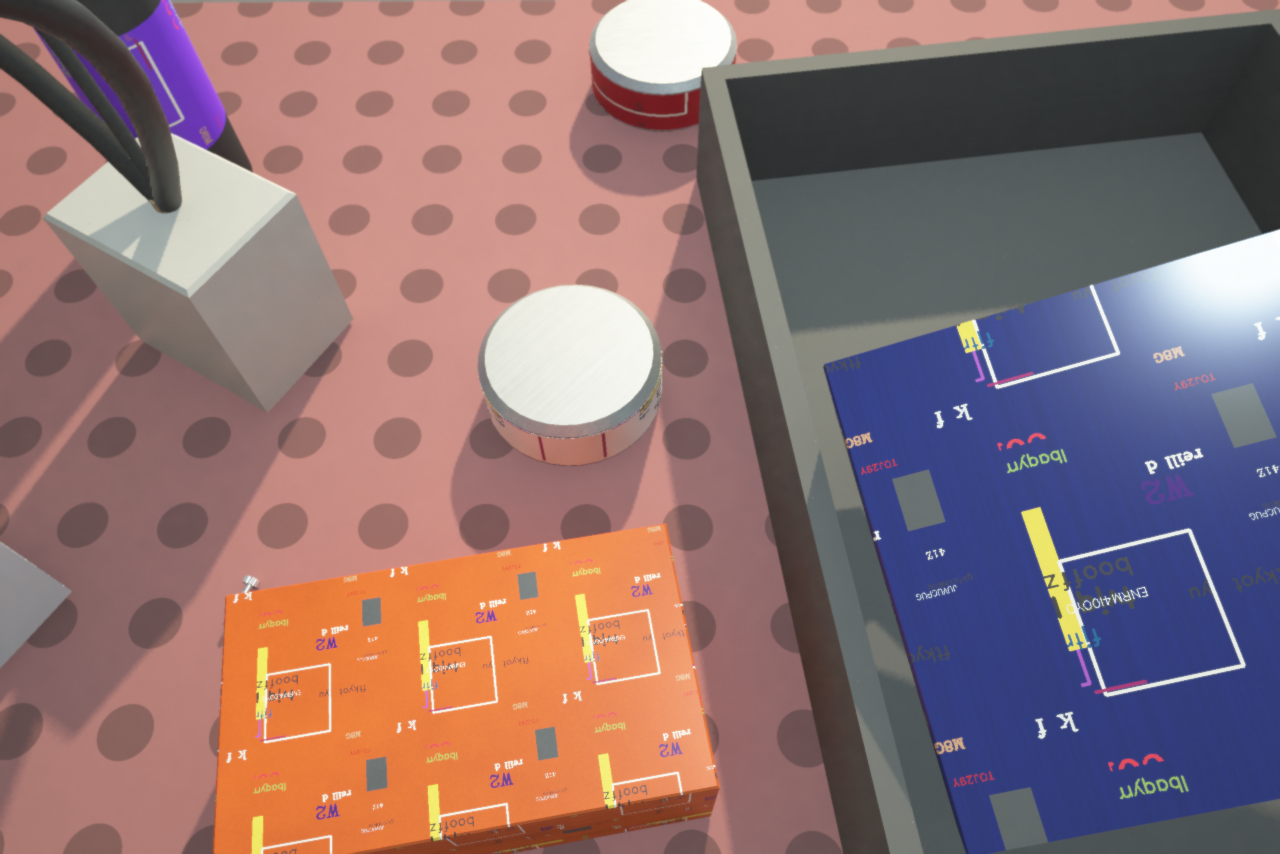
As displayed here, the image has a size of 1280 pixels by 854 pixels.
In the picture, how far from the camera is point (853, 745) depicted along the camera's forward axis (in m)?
0.33

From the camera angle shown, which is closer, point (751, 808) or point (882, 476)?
point (882, 476)

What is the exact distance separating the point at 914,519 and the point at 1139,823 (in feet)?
0.35

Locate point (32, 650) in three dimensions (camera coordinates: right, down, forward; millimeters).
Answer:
(-259, 95, 408)

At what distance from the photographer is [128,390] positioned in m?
0.47

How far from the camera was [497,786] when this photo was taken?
1.040 ft

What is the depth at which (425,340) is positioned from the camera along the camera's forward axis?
19.13 inches

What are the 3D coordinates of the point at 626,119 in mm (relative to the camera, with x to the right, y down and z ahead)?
(-8, -177, 552)

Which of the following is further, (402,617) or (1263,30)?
(1263,30)

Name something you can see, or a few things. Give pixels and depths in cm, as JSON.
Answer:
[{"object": "box", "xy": [463, 705], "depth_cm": 33.0}]

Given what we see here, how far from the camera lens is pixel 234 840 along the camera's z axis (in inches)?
12.20

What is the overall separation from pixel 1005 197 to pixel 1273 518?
281mm

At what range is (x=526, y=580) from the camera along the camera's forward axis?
1.158 ft

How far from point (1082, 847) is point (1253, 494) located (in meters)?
0.15

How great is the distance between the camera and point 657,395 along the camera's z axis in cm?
44.6

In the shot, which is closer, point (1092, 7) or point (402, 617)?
point (402, 617)

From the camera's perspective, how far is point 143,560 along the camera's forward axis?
42.8cm

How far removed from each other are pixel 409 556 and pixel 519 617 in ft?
0.33
